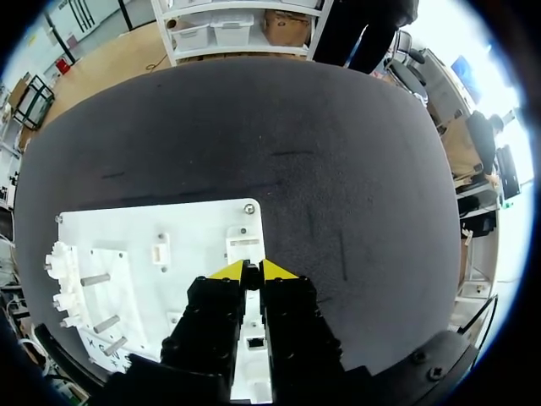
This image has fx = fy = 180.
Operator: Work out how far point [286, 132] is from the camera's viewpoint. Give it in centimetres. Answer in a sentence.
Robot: The camera is separated from point [286, 132] by 18.9 cm.
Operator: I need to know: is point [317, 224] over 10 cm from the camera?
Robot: yes
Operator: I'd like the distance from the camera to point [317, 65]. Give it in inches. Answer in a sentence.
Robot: The depth of point [317, 65] is 8.9 in.
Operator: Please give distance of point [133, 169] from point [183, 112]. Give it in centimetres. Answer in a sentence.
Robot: A string stretched from point [133, 169] to point [183, 112] would measure 9.0 cm.
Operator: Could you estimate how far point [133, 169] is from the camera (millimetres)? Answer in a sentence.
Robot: Looking through the camera, point [133, 169] is about 164 mm away.
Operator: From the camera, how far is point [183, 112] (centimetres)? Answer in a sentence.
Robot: Measured from the camera, point [183, 112] is 18.4 cm away.
